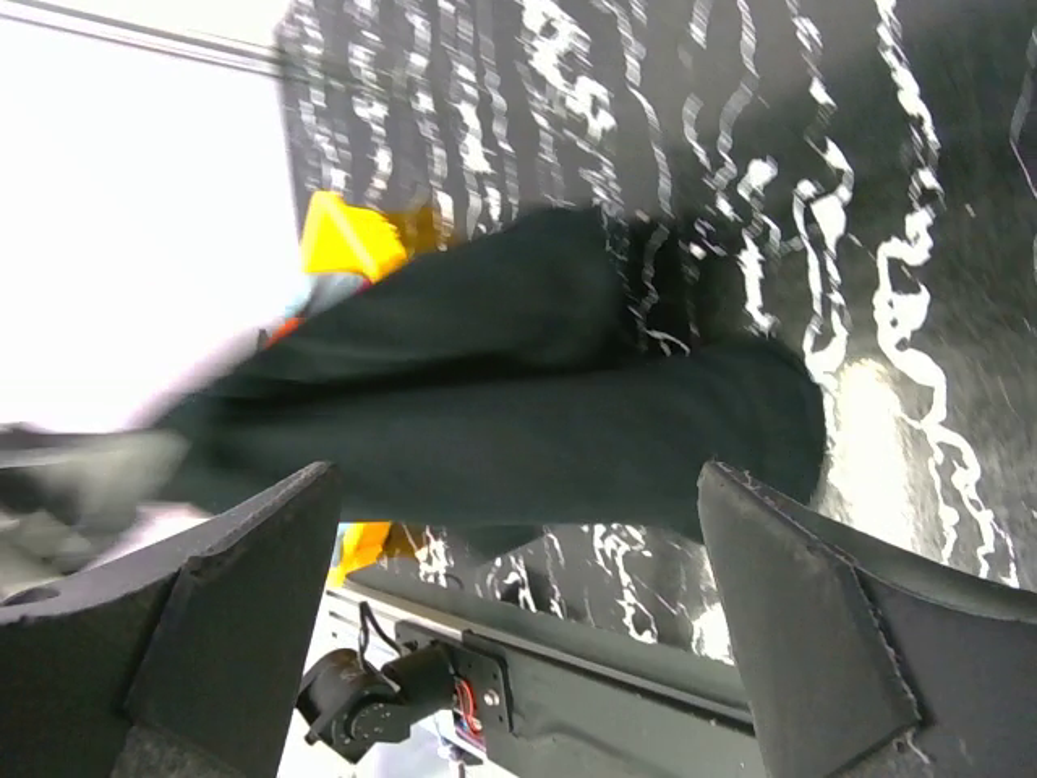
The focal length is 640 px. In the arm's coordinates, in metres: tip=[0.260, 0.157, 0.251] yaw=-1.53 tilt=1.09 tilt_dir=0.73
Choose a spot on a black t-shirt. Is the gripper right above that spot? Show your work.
Black t-shirt: at (488, 407)
Going straight down, the gripper lands at: (909, 395)
Error right in the picture ≈ -0.136 m
Error up in the picture ≈ -0.004 m
Picture right, in the arm's axes = (cos(yaw), sin(yaw)) = (cos(-1.53), sin(-1.53)) = (0.041, -0.999)
Picture up, in the arm's axes = (-sin(yaw), cos(yaw)) = (0.999, 0.041)
Move = error right × picture right + error up × picture up = -0.136 × (0.041, -0.999) + (-0.004) × (0.999, 0.041) = (-0.010, 0.136) m
New position = tip + move = (0.260, 0.157) + (-0.010, 0.136) = (0.250, 0.293) m
Length of the move = √((-0.010)² + 0.136²) = 0.136 m
Lined up (within 0.02 m)? 0.136 ≥ 0.02, so no
